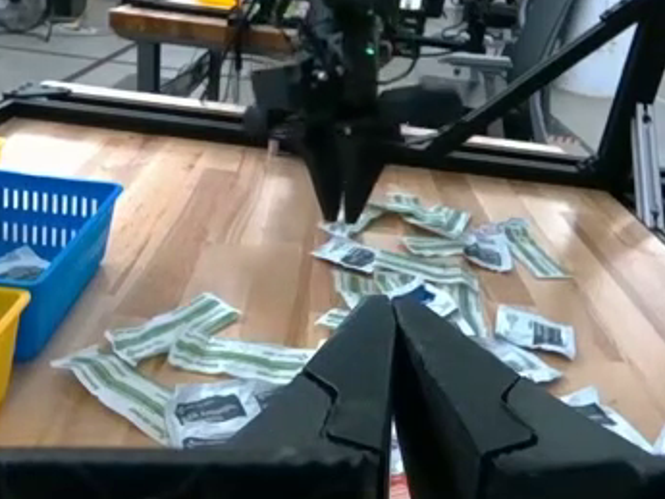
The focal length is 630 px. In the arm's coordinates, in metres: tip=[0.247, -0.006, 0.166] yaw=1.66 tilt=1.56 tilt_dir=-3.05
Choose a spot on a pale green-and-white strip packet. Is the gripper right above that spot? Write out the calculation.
Pale green-and-white strip packet: pixel (139, 343)
Spot straight below the gripper: below the picture
Error right in the picture: about -0.109 m
Error up in the picture: about 0.232 m
Picture right, in the arm's axes = (cos(yaw), sin(yaw)) = (cos(1.66), sin(1.66)) = (-0.089, 0.996)
Picture up, in the arm's axes = (-sin(yaw), cos(yaw)) = (-0.996, -0.089)
Move = error right * picture right + error up * picture up = -0.109 * (-0.089, 0.996) + 0.232 * (-0.996, -0.089) = (-0.221, -0.129) m
Target = tip + move = (0.247, -0.006) + (-0.221, -0.129) = (0.026, -0.135) m
Distance to move = sqrt((-0.221)^2 + (-0.129)^2) = 0.256 m
Lined up (within 0.02 m)? 0.256 >= 0.02, so no
